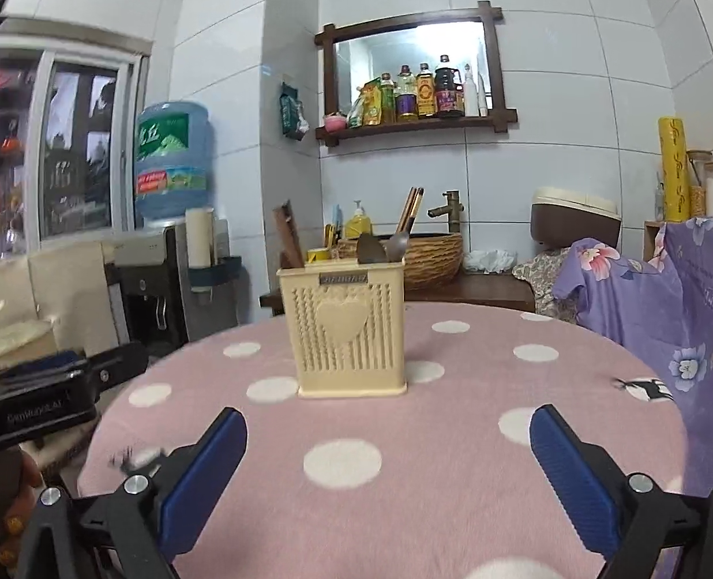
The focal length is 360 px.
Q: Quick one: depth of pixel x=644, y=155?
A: 910 mm
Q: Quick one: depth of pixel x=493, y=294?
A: 860 mm
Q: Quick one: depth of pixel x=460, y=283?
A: 1016 mm
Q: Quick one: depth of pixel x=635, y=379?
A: 338 mm
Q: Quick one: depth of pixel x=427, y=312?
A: 749 mm
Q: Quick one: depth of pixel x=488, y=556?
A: 164 mm
